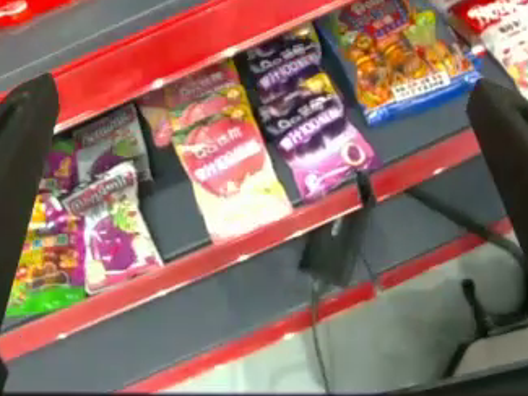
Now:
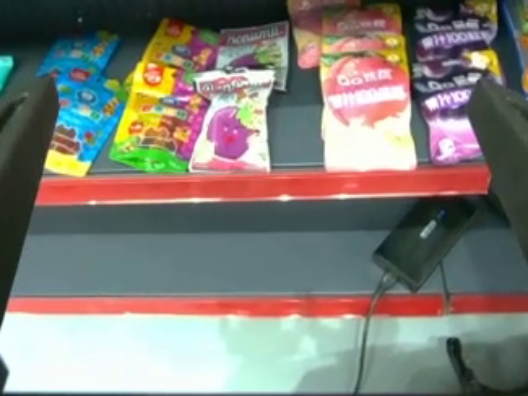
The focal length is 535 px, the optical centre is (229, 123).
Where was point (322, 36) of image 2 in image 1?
[168, 110]
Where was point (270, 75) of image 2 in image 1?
[132, 169]
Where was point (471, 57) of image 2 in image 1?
[307, 84]
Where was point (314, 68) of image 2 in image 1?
[171, 147]
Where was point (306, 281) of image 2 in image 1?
[247, 317]
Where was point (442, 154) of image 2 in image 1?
[310, 191]
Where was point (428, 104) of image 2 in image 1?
[283, 145]
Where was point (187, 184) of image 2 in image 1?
[93, 305]
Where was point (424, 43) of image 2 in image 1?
[263, 83]
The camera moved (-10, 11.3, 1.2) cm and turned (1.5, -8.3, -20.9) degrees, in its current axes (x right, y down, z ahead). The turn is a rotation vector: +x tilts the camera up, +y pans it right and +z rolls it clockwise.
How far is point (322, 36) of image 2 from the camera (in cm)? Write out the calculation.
In image 1: (168, 110)
Lens distortion: small
Corrected for the turn = (168, 110) rotated by (-1.5, 8.3, 20.9) degrees = (250, 117)
Parallax in y = 117 − 36 = 81 px
Pixels from centre = 117 − 123 = -6 px
Depth = (focal length × move down − pixels from centre × move ahead) / parallax = (535 × 11.3 − (-6) × 1.2) / 81 = (6045.5 − (-7.2)) / 81 = 6052.7 / 81 = 74.7 cm
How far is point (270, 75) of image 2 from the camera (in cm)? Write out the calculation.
In image 1: (132, 169)
Lens distortion: small
Corrected for the turn = (132, 169) rotated by (-1.5, 8.3, 20.9) degrees = (196, 159)
Parallax in y = 159 − 75 = 84 px
Pixels from centre = 159 − 123 = 36 px
Depth = (focal length × move down − pixels from centre × move ahead) / parallax = (535 × 11.3 − 36 × 1.2) / 84 = (6045.5 − 43.2) / 84 = 6002.3 / 84 = 71.5 cm
